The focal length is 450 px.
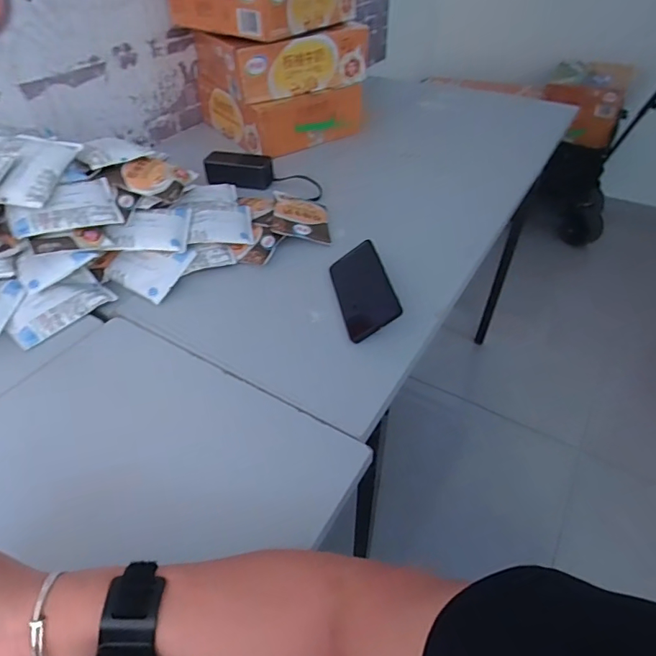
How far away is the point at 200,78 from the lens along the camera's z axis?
3.606ft

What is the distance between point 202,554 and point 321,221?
516 millimetres

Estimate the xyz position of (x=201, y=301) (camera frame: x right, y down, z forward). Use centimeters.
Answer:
(-18.1, -3.8, 65.3)

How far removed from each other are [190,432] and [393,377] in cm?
25.1

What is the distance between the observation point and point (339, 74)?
101.6 cm

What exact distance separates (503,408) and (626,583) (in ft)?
2.086

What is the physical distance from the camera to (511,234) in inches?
54.95

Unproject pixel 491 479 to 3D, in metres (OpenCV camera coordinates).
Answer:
(0.546, 0.505, 1.516)

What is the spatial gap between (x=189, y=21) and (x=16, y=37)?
0.337m

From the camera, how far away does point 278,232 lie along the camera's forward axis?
0.730m

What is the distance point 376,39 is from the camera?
1.795 metres

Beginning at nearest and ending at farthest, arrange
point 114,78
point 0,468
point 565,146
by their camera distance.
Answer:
point 0,468
point 114,78
point 565,146

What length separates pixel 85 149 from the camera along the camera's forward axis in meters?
0.689

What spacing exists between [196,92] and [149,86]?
134mm

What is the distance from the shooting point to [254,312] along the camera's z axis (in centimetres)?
64.1

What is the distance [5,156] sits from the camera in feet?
1.972

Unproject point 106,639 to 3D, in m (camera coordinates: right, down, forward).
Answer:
(-0.146, 0.204, 0.299)

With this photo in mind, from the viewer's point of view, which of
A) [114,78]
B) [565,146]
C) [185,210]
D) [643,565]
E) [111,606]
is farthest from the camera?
[565,146]

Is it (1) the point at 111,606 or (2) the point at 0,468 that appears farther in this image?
(2) the point at 0,468

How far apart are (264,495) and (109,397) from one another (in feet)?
0.704

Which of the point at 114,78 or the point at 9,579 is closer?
the point at 9,579

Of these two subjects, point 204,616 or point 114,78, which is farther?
point 114,78

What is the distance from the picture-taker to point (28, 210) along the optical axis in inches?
23.39
